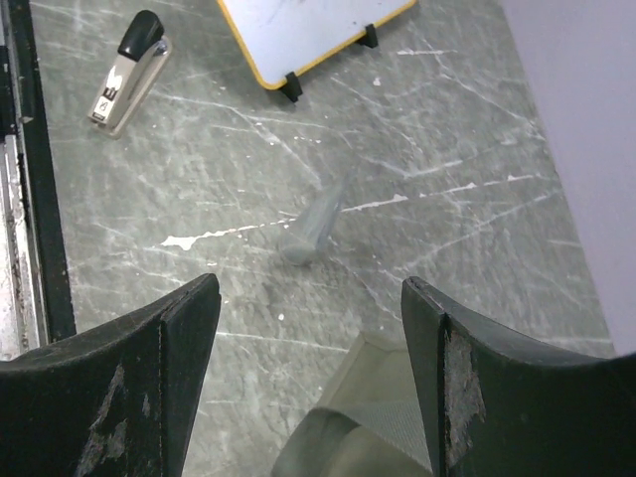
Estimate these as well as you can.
The straight-line distance between the gripper tips and the board at (285, 37) is 0.439 m.
